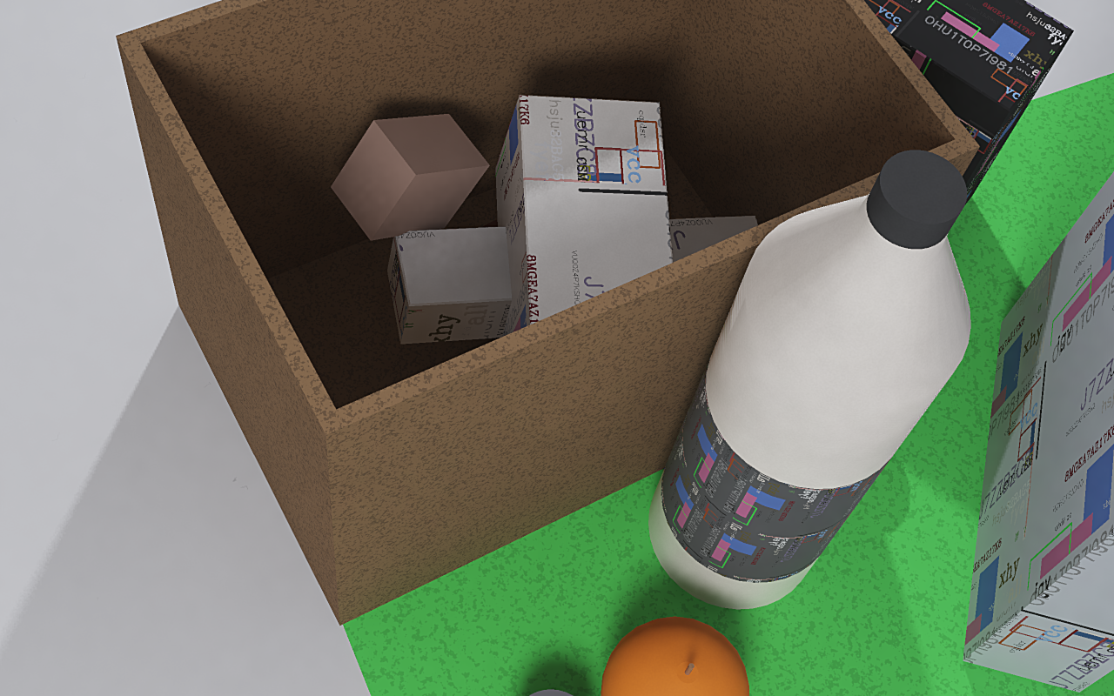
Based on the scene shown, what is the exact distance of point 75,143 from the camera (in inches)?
33.35

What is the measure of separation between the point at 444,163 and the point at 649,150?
0.10 meters

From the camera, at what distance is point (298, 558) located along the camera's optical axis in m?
0.74

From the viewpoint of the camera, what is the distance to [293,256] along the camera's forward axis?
0.81 meters

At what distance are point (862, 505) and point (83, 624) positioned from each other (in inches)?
15.60

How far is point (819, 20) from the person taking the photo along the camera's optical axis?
2.256 feet

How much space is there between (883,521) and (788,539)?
134mm

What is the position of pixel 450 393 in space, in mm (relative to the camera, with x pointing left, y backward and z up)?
(40, -564, -17)

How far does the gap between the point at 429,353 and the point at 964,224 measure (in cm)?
32.7

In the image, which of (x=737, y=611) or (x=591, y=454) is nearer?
(x=591, y=454)

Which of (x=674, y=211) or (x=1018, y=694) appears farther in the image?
(x=674, y=211)

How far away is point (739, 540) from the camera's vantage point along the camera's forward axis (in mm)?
682

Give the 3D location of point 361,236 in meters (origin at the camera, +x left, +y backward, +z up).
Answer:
(0.108, -0.827, 0.062)

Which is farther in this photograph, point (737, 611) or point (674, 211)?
point (674, 211)

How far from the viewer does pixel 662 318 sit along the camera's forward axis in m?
0.61

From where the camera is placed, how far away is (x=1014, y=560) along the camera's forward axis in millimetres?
715

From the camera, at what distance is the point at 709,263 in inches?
23.23
